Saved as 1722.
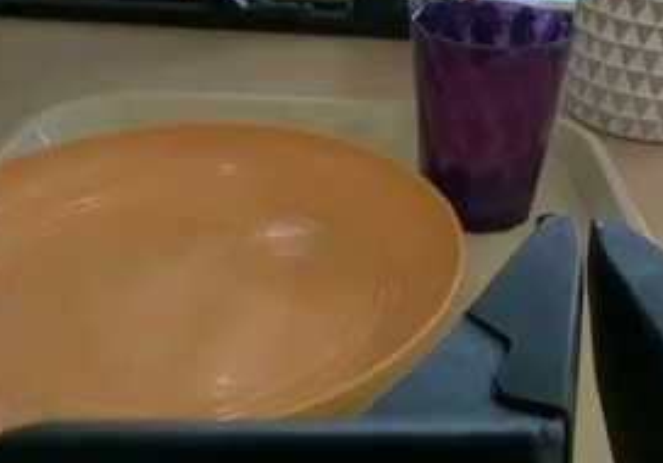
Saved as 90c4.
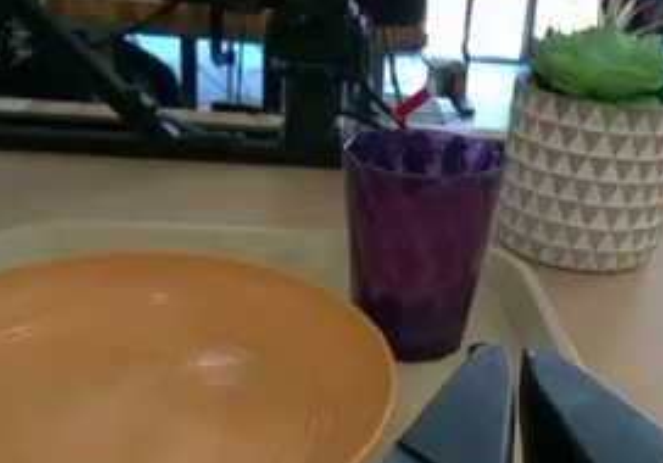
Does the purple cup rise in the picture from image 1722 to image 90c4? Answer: No
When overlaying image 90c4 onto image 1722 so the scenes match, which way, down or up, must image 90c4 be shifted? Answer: Up
